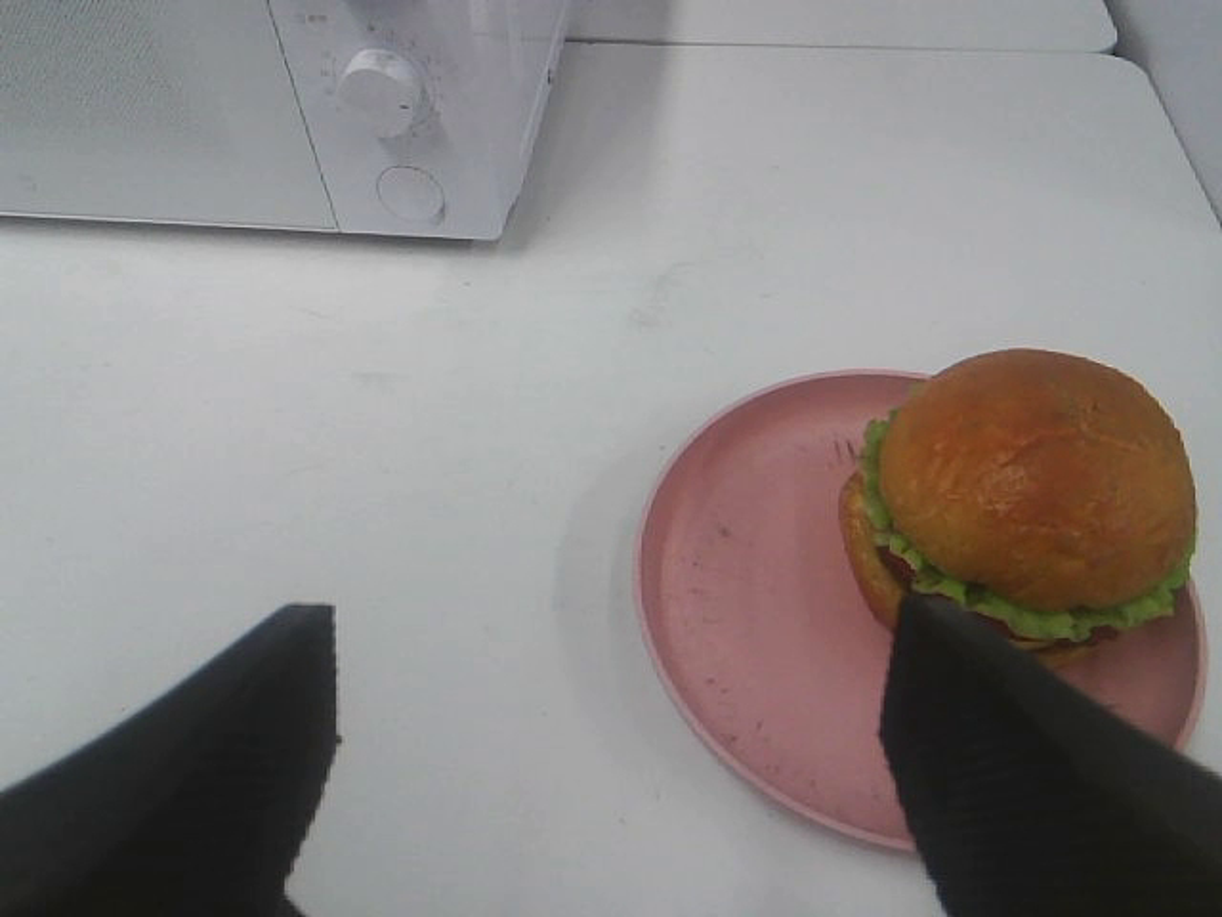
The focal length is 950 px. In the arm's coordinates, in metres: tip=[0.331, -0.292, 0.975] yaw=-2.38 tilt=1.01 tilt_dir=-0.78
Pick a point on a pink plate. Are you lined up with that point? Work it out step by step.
Pink plate: pixel (764, 614)
Going straight down, the gripper lands: below the picture
Error right in the picture: about 0.061 m
Error up in the picture: about 0.122 m
Picture right, in the arm's axes = (cos(yaw), sin(yaw)) = (cos(-2.38), sin(-2.38)) = (-0.724, -0.690)
Picture up, in the arm's axes = (-sin(yaw), cos(yaw)) = (0.690, -0.724)
Move = error right * picture right + error up * picture up = 0.061 * (-0.724, -0.690) + 0.122 * (0.690, -0.724) = (0.040, -0.130) m
Goal = tip + move = (0.331, -0.292) + (0.040, -0.130) = (0.371, -0.422) m
Length of the move = sqrt(0.040^2 + (-0.130)^2) = 0.136 m
Lined up (within 0.02 m)? 0.136 >= 0.02, so no
